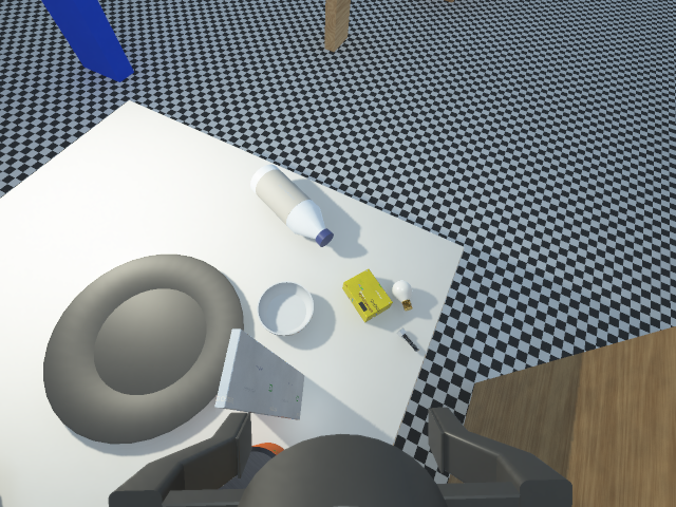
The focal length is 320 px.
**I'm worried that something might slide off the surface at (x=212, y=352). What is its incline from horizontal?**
About 13 degrees

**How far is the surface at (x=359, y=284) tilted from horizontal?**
About 0 degrees

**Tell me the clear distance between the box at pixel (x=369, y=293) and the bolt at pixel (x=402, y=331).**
About 0.037 metres

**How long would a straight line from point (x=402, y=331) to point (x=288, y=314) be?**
About 0.177 metres

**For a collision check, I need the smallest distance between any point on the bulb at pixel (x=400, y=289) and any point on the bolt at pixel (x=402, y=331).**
About 0.026 metres

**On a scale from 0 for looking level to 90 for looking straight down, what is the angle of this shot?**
About 62 degrees

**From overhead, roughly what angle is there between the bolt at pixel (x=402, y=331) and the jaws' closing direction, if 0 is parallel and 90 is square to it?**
About 53 degrees

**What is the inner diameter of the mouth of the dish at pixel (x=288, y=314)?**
About 0.080 metres

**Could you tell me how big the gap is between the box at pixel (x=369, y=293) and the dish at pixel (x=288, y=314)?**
About 0.055 metres

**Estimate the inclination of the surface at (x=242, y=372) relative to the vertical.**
About 11 degrees

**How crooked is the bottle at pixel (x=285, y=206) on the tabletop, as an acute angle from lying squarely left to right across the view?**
About 48 degrees

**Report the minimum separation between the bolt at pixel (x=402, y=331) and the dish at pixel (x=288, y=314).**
About 0.132 metres

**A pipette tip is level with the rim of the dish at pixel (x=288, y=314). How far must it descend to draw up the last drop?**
About 0.023 metres

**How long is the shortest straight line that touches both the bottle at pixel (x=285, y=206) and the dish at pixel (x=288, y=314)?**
About 0.074 metres

